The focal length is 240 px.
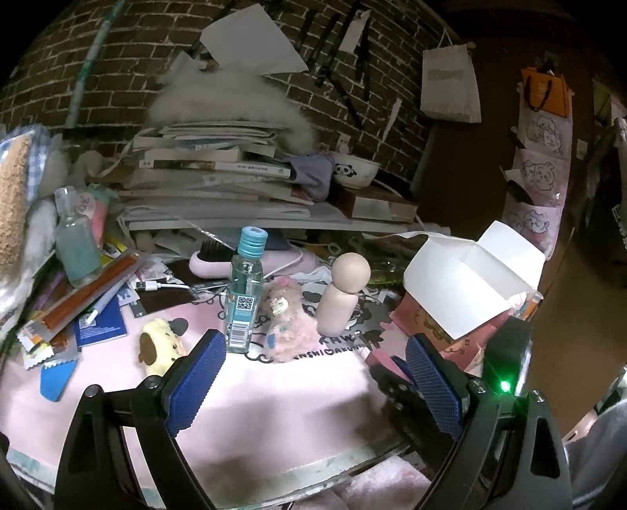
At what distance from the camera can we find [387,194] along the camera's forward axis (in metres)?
0.492

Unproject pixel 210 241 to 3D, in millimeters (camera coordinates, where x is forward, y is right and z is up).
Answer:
(290, -133, 34)

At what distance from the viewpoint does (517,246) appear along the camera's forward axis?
1.007 feet

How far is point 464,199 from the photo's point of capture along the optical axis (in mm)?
659

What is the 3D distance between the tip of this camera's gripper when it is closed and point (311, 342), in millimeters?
90

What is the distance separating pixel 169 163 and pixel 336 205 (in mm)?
327

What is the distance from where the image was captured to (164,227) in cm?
28.6

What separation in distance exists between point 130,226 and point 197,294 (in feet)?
0.481

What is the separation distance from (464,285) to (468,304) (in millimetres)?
25

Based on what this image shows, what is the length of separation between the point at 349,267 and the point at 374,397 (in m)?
0.136

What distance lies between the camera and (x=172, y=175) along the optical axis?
29.9 centimetres

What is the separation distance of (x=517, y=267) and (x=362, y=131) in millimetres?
628

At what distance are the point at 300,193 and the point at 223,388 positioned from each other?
0.339 meters

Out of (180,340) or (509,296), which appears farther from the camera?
(509,296)

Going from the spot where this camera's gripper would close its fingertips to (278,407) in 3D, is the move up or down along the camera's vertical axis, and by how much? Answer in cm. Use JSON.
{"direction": "down", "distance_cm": 8.1}

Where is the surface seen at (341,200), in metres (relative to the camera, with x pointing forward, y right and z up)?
(0.455, 0.056, 0.131)

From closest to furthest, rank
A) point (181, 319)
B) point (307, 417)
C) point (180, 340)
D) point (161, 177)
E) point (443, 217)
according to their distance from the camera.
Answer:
1. point (307, 417)
2. point (180, 340)
3. point (181, 319)
4. point (161, 177)
5. point (443, 217)

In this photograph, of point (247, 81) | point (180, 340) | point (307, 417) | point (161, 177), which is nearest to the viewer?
point (307, 417)

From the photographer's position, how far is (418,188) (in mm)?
849

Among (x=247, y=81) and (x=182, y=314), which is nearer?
(x=182, y=314)

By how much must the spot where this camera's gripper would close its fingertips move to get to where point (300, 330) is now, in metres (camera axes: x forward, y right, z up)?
(0.082, -0.011, -0.022)

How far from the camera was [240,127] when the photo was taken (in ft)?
1.070

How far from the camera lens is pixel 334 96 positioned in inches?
23.53

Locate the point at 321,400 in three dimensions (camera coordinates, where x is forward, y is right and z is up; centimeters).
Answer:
(19.2, 0.8, -11.9)

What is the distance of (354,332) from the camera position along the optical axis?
298 millimetres

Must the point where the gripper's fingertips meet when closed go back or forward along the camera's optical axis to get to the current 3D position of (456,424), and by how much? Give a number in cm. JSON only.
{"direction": "back", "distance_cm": 7.3}

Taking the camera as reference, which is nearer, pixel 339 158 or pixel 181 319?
pixel 181 319
